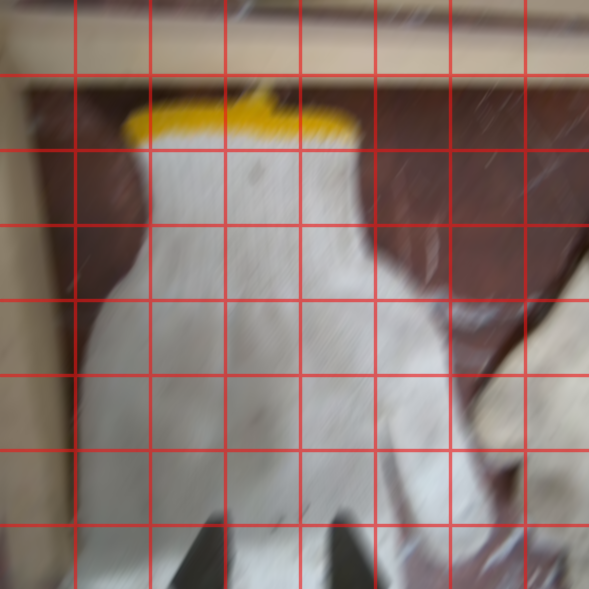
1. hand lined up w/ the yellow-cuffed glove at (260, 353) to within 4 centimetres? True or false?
true
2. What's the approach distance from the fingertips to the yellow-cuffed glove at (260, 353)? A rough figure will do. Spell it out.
four centimetres
